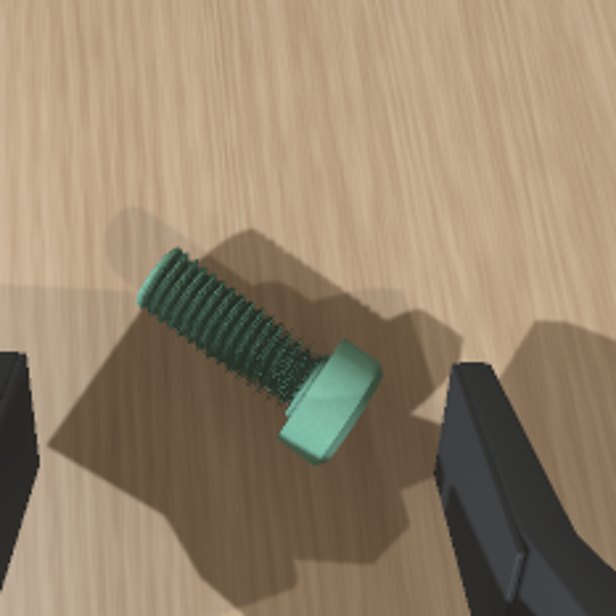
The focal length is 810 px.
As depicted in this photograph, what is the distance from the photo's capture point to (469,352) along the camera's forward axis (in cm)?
14.2

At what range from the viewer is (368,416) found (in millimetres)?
141

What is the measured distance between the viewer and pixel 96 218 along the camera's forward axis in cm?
14.3

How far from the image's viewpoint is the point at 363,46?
0.149 metres

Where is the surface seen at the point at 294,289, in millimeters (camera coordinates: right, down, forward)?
(-2, -4, 143)

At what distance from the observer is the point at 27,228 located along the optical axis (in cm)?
14.2

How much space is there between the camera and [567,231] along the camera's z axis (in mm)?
146

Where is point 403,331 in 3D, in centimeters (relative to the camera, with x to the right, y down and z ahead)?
(1.6, 0.3, 14.3)

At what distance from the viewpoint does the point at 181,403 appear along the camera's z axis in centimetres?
14.0

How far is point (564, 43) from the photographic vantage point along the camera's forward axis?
15.0 centimetres
